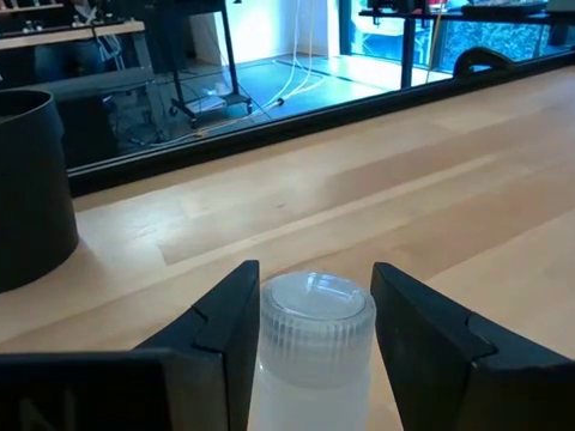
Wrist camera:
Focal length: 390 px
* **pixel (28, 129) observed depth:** 20.9 cm
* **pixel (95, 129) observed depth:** 258.2 cm
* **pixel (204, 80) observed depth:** 373.9 cm
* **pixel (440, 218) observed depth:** 26.7 cm
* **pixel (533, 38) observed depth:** 276.5 cm
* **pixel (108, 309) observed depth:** 21.6 cm
